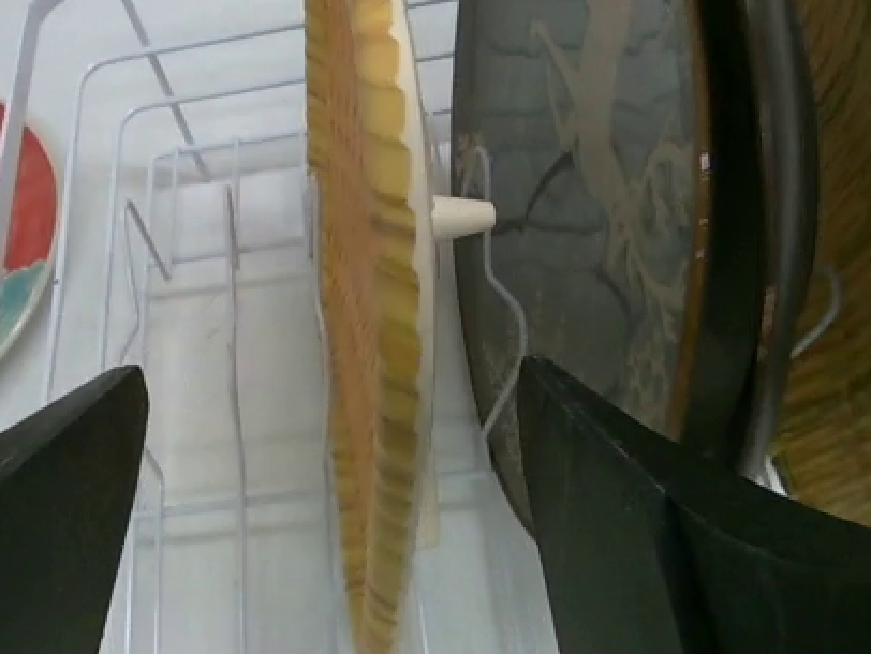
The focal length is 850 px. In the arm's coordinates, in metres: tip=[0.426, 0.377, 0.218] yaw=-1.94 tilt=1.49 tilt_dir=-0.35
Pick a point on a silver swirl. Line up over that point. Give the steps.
Silver swirl: at (603, 142)
Spot straight below the gripper: (436, 625)
Offset right in the image ≈ 0.060 m
Offset up in the image ≈ 0.072 m
Image right, in the arm's axes = (cos(yaw), sin(yaw)) = (cos(-1.94), sin(-1.94)) = (-0.361, -0.933)
Image up, in the arm's axes = (-sin(yaw), cos(yaw)) = (0.933, -0.361)
Move = offset right × image right + offset up × image up = 0.060 × (-0.361, -0.933) + 0.072 × (0.933, -0.361) = (0.046, -0.082) m
Goal = tip + move = (0.426, 0.377) + (0.046, -0.082) = (0.472, 0.295) m
Distance to move = √(0.046² + (-0.082)²) = 0.094 m
Lined up already (within 0.02 m)? 0.094 ≥ 0.02, so no
